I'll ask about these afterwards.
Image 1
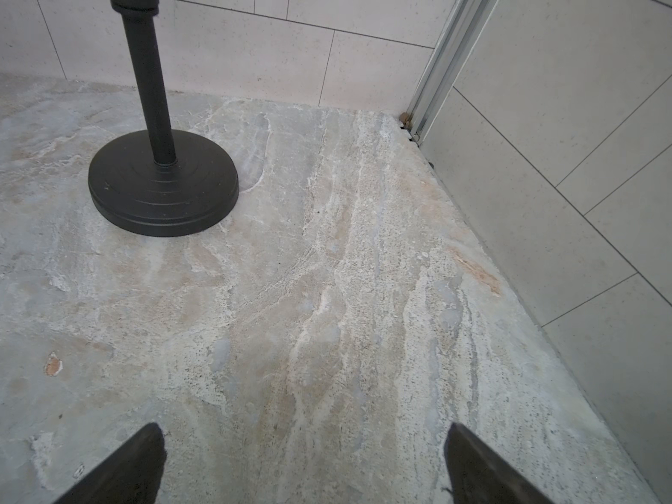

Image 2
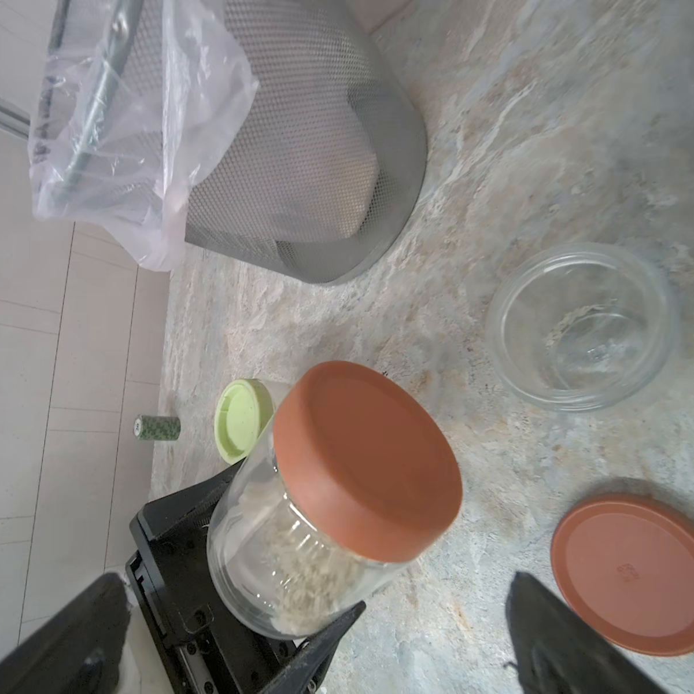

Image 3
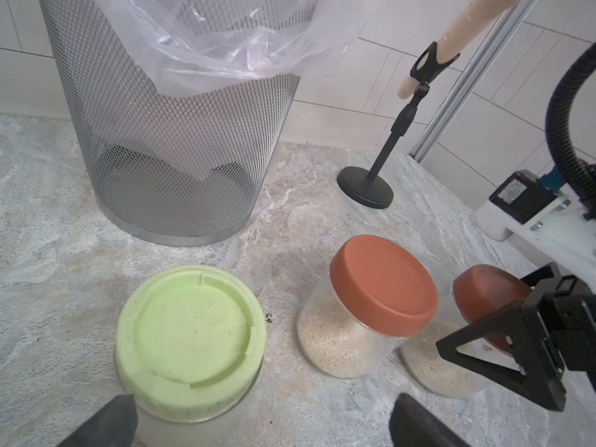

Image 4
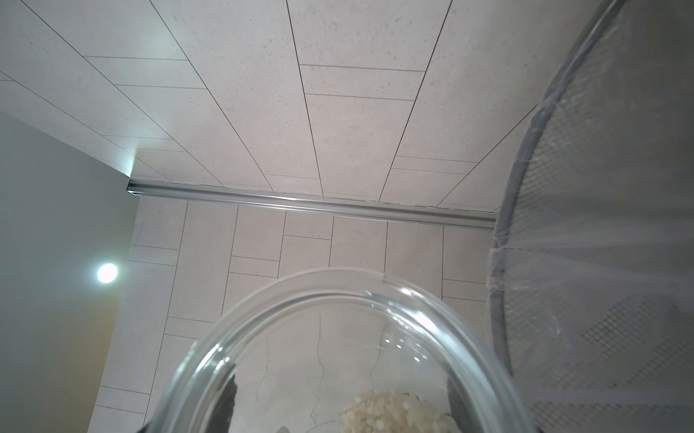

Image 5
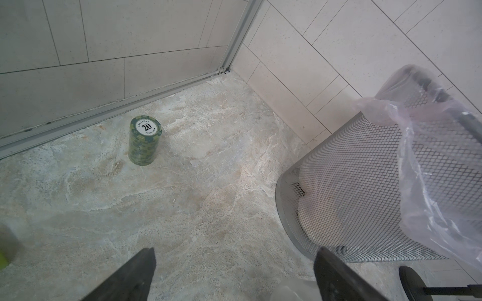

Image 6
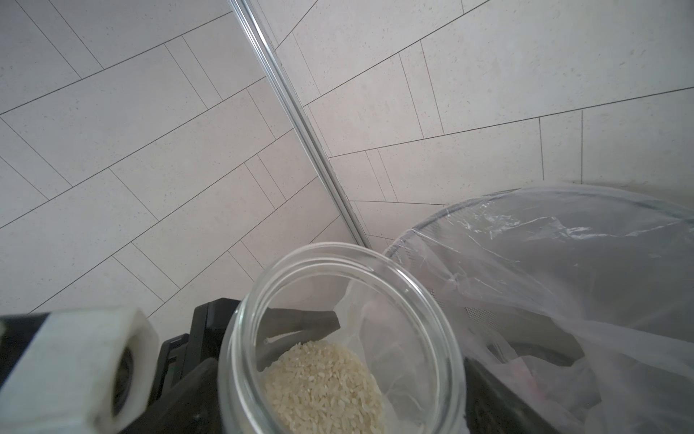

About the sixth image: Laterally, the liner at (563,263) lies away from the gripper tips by 22.6 centimeters right.
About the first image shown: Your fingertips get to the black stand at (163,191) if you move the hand 10.5 centimeters left, 4.1 centimeters up and 15.8 centimeters forward.
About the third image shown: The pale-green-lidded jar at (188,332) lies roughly 6.6 centimeters from the fingertips.
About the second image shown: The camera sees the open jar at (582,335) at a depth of 28.0 centimeters.
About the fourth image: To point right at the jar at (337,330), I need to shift 0.0 centimeters right and 0.6 centimeters up.
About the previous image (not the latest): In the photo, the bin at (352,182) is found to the right of the gripper.
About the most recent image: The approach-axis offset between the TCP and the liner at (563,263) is 14.3 centimeters.
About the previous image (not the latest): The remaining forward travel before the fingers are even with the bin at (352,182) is 15.2 centimeters.
